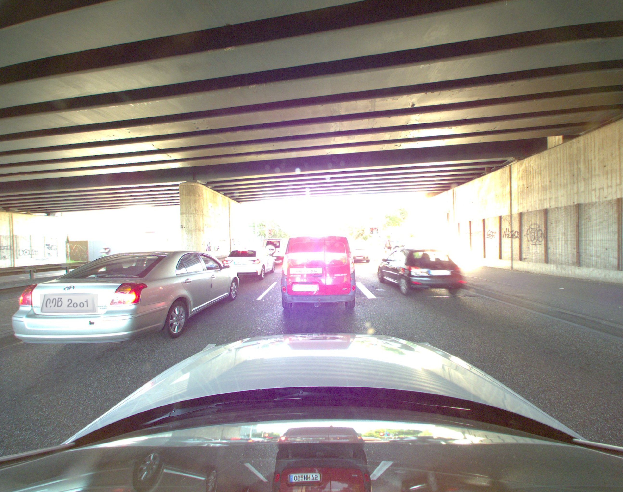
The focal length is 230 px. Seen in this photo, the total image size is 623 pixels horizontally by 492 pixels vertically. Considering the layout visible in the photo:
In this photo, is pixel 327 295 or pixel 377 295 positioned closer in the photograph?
pixel 327 295

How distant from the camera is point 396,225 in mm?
72106

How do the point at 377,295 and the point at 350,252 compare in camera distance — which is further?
the point at 377,295

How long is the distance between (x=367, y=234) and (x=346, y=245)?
74.8 metres

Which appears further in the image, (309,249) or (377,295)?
(377,295)

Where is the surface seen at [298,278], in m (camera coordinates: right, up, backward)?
(-0.40, -0.74, -5.20)

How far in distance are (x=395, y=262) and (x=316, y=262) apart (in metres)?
3.80

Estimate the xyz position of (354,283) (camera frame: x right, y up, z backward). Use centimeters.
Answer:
(87, -86, -525)

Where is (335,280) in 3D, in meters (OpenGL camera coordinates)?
(0.43, -0.79, -5.18)

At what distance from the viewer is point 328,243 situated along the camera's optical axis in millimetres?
5250

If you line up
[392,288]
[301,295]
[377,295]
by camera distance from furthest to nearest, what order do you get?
[392,288] → [377,295] → [301,295]

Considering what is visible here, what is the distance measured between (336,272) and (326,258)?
0.39m

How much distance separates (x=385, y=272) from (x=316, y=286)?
4306mm

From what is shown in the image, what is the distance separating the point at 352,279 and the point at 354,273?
0.16 meters

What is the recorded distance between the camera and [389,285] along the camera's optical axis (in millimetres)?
8340

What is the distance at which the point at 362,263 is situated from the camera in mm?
17082

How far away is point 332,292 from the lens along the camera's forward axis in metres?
5.16

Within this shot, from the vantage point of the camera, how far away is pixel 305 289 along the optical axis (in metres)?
5.17

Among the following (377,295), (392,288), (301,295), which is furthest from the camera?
(392,288)

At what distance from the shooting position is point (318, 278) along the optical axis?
5167mm

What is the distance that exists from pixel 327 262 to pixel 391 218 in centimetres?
6699

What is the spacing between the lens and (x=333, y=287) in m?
5.16

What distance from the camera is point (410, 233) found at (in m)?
67.0
